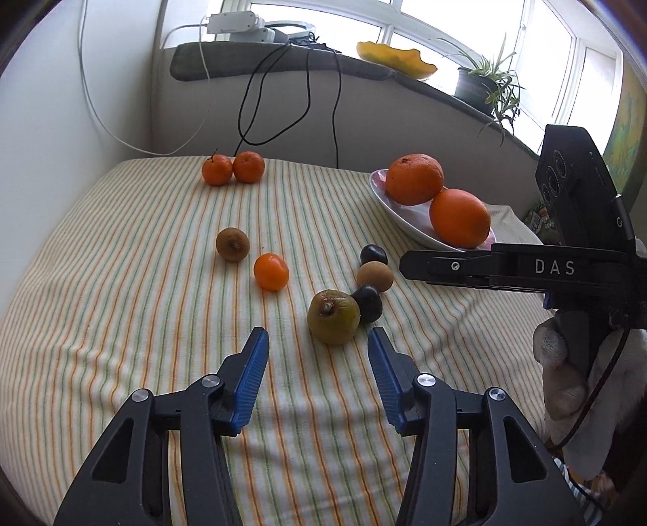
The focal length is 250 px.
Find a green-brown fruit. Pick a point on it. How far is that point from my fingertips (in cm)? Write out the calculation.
Where the fingertips would meet: pixel (318, 334), depth ≈ 13.1 cm
Green-brown fruit: pixel (333, 313), depth ≈ 13.4 cm
Ahead = object depth - fingertip depth = 13.4 - 13.1 = 0.3 cm
Right of the fingertips ≈ 0.8 cm
Down from the fingertips ≈ -1.1 cm
Total distance = √(ahead² + right² + down²) = √(0.3² + 0.8² + (-1.1)²) = 1.4 cm
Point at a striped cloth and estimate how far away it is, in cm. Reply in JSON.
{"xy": [126, 300], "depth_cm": 13.4}
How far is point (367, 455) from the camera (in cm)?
10.2
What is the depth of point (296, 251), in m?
0.208
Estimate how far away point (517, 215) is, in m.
0.686
